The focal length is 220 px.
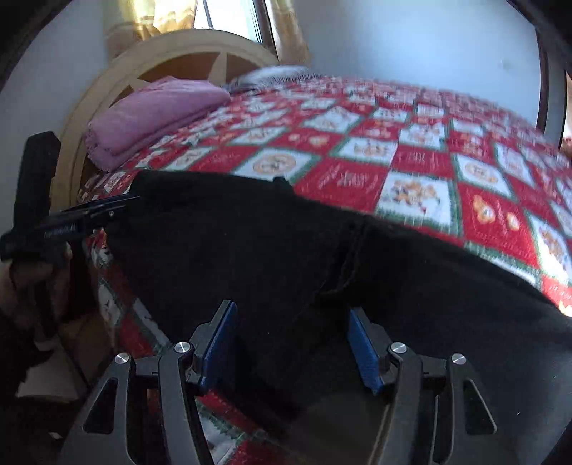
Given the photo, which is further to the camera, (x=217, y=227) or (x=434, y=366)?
(x=217, y=227)

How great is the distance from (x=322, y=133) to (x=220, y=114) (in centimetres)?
47.3

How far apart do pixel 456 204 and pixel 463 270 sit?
3.71 inches

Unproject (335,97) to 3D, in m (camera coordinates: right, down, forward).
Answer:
(0.134, -0.419, 0.509)

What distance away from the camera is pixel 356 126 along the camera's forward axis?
34.3 cm

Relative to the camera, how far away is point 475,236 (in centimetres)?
13.3

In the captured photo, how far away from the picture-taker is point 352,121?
1.195ft

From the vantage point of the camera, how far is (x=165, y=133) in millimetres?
601

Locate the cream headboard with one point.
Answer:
(171,54)

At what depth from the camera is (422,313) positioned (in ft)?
0.337

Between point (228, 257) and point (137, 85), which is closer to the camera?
point (228, 257)

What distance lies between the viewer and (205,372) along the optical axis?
65mm

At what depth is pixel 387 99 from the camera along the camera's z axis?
0.492 metres

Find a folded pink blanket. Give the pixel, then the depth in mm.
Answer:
[153, 107], 524 mm

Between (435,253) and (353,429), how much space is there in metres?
0.113

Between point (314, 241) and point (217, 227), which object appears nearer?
point (314, 241)

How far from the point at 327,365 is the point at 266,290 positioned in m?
0.060

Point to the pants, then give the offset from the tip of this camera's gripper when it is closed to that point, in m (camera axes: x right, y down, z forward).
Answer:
[250,243], offset (-0.029, -0.038, 0.035)

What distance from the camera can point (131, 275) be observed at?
18.6 cm

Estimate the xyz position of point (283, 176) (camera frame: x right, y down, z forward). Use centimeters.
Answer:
(-0.5, -7.8, 23.7)
